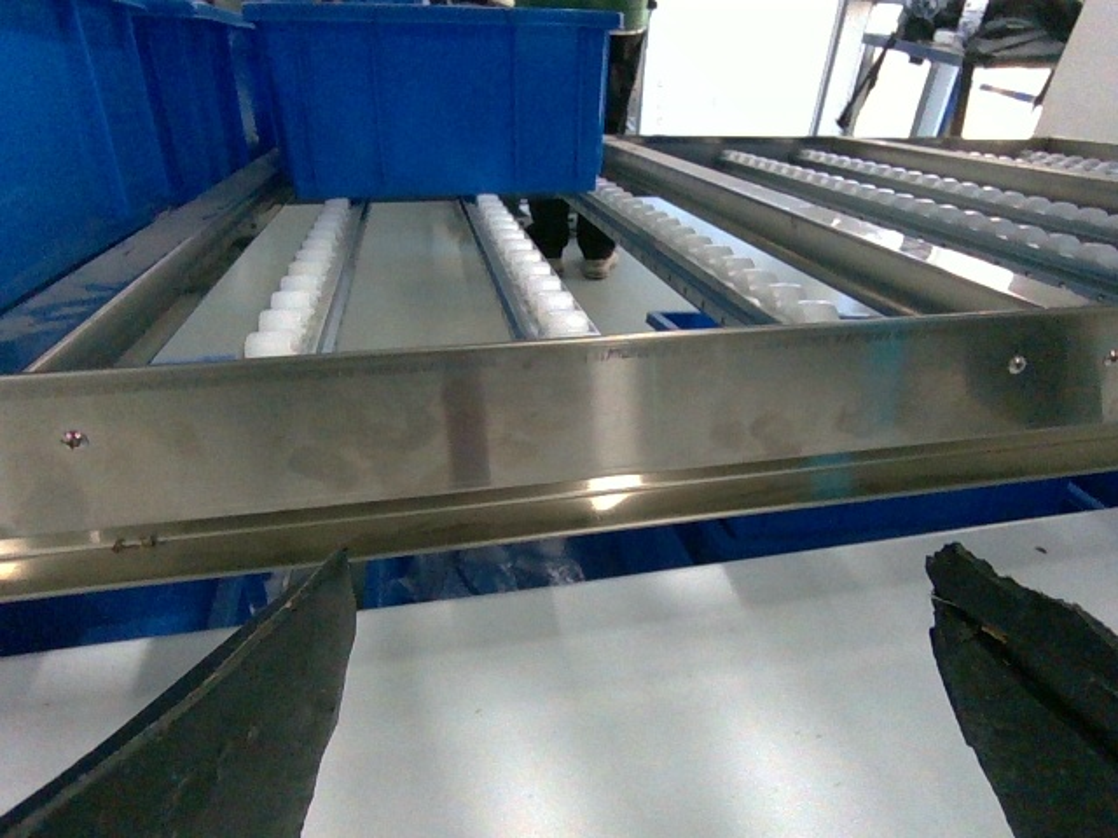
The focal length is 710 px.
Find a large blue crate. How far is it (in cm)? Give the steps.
Location: (402, 100)
Edge pixels: (276, 99), (602, 107)
Size in pixels = sqrt((602 - 276)^2 + (107 - 99)^2) = 326 px
Real size ≈ 31.9 cm
Depth = focal length * real size / size in pixels = 710 * 31.9 / 326 = 69.5 cm
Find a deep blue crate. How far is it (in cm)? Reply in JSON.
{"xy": [184, 35], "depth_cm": 61.8}
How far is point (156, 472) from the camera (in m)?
0.262
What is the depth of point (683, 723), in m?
0.343
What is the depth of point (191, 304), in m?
0.432
